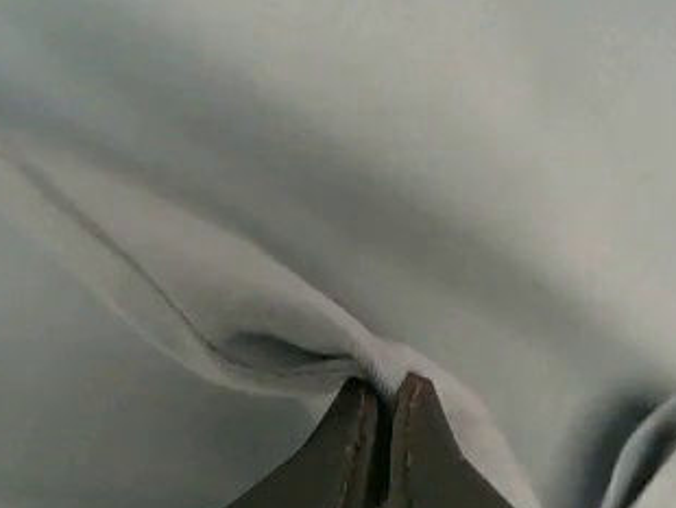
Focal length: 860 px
Work out how far the spot at (441, 230) is from the camera's viewpoint. No need to be exact. Don't use digits. -> two hundred forty-six millimetres
camera to the spot at (650, 44) distance pls
No need to be exact. Don't use digits. -> two hundred thirty-nine millimetres
does the spot at (474, 485) sit closer to the lens than the spot at (70, 251) does
Return a boolean. -> true
If I'm looking through this camera, how far away is the spot at (203, 502)? No need to be exact. Don't use digits. -> two hundred fifty-five millimetres
depth from camera for the spot at (349, 260)
No need to be exact. Don't use digits. -> two hundred fifty-one millimetres
How far into the scene is the spot at (452, 312), counting from the camera? No need to be exact. Don't use digits. -> two hundred fifty-seven millimetres
Estimate the distance that separates the spot at (349, 260) and the spot at (441, 230). No need to be exact. Don't use digits. -> twenty-eight millimetres
